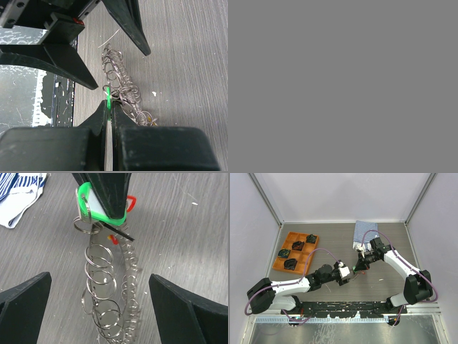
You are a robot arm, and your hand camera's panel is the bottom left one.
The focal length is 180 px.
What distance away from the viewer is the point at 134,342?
24.0cm

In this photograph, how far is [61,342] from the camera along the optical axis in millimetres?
259

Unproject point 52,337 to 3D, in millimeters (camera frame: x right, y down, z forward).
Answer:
(-95, 120, 265)

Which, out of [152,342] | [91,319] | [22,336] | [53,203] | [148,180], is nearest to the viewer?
[22,336]

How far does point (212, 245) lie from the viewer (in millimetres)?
257

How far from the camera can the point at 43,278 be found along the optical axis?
0.128 meters

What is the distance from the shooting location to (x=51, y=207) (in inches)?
13.53

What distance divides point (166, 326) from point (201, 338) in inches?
1.60

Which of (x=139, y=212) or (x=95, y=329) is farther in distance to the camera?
(x=139, y=212)

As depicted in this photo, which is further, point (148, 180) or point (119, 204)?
point (148, 180)

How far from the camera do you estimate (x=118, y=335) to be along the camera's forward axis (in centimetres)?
24.5

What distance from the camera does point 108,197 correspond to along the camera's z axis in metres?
0.112

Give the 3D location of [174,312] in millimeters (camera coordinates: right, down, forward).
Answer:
(34, 30, 101)

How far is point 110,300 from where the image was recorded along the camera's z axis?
25.9 cm

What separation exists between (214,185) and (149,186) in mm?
100

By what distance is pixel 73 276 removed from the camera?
0.288m

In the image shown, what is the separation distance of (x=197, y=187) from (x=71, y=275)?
0.249m

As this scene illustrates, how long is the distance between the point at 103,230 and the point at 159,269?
0.145m

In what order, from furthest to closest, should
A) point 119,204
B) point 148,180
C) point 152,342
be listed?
point 148,180, point 152,342, point 119,204

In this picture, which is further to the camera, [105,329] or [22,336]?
[105,329]

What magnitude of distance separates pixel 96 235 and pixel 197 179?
24.0cm

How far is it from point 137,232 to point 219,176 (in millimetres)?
156

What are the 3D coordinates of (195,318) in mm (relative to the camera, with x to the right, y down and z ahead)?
(36, 26, 80)
